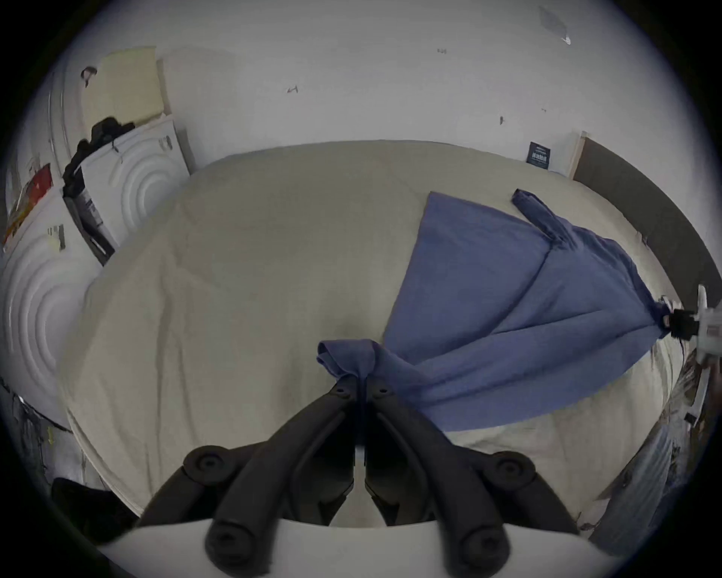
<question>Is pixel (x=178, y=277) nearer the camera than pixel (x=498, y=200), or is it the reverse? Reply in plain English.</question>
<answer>Pixel (x=178, y=277) is the nearer one.</answer>
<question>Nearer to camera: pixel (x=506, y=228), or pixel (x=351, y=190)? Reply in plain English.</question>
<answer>It's pixel (x=506, y=228).</answer>
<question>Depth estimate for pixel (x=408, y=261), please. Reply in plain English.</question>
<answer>Pixel (x=408, y=261) sits about 24.8 cm away.</answer>
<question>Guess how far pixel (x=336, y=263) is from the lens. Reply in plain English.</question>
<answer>Looks like 24.7 cm.</answer>
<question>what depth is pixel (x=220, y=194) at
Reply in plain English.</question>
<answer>The camera is 42.2 cm from pixel (x=220, y=194).</answer>
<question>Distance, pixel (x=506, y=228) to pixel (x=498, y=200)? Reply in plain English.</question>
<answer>It's about 14.3 cm.</answer>
